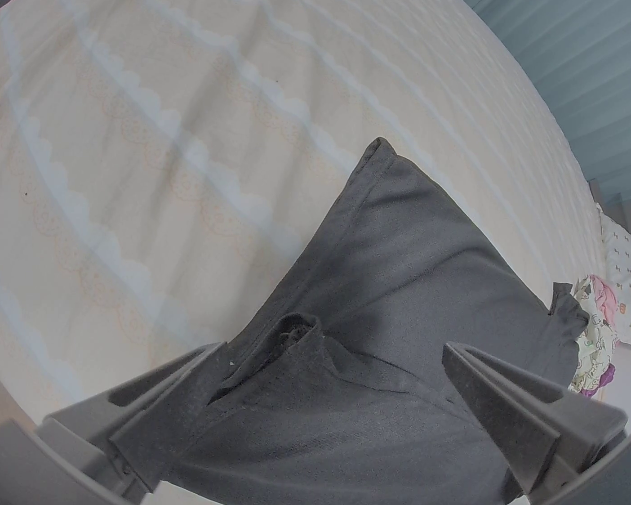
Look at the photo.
[request] I need to know which of point (377, 273) and point (319, 393) is farther from the camera.
[reply] point (377, 273)
[request] I'd like the distance from the camera to point (228, 305).
[reply] 0.127 metres
[request] Depth reading at point (214, 199)?
[reply] 0.132 metres
[request] depth of point (357, 129)
[reply] 0.176 metres
[request] Let me check the distance from point (319, 393) to point (214, 199).
[reply] 0.134 metres
[request] Report the depth value at point (272, 312).
[reply] 0.132 metres
